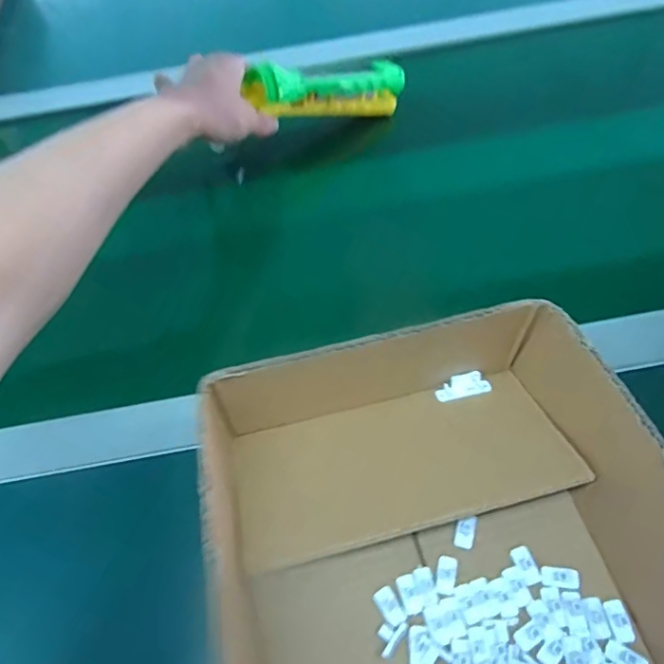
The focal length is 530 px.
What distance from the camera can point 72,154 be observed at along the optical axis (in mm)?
297

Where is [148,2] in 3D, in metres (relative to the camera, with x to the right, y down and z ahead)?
(-0.322, -0.579, 0.928)

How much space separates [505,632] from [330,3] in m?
0.90

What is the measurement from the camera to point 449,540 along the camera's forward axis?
0.32m

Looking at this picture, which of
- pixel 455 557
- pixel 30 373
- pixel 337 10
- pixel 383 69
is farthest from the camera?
pixel 337 10

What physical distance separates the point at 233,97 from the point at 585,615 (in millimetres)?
446

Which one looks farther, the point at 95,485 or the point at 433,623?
the point at 95,485

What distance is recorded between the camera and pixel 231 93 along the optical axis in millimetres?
445

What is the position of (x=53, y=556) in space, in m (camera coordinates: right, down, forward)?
(-0.187, 0.151, 0.355)

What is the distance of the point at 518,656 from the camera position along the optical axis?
0.28 metres

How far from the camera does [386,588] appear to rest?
11.88 inches

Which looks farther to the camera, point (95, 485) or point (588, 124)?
point (588, 124)

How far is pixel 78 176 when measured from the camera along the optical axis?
29.6 centimetres

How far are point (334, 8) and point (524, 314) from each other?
74.7 cm

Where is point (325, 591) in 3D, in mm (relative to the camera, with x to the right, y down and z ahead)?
(-3, 147, 300)

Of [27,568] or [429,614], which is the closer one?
[429,614]

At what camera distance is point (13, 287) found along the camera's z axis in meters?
0.25

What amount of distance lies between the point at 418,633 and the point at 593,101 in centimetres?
56.6

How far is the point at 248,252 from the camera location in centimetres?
53.9

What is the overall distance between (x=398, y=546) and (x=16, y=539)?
0.825 feet

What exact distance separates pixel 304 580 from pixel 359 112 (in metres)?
0.45

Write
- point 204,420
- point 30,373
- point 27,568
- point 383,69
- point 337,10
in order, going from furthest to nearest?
point 337,10, point 383,69, point 30,373, point 27,568, point 204,420

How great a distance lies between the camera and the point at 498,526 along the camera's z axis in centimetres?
31.6
